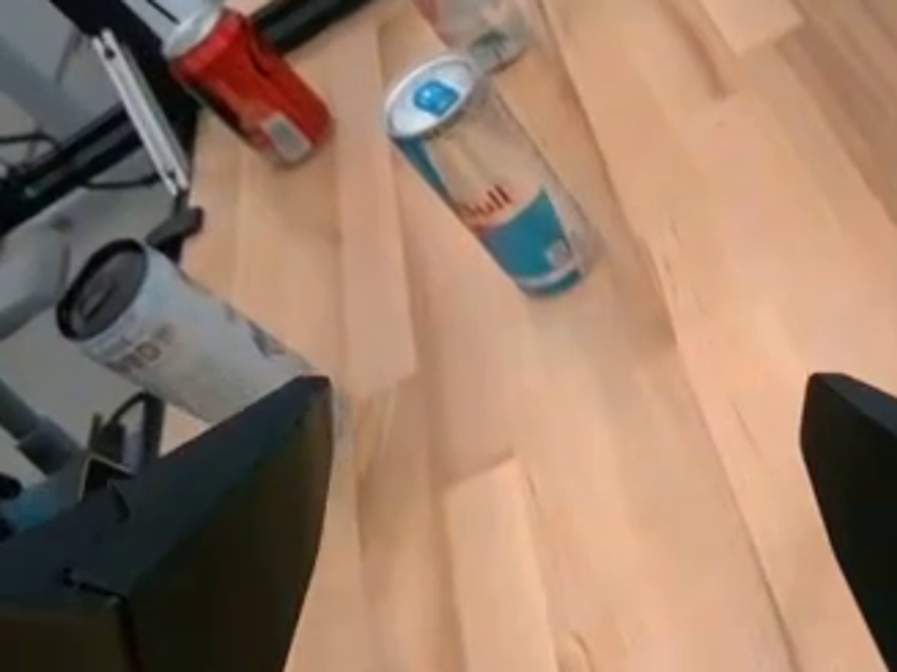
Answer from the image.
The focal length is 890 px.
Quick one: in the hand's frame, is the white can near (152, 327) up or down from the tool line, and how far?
11.0 centimeters down.

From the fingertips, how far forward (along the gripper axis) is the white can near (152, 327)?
25.8 centimeters.

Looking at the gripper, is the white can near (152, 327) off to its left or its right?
Left.

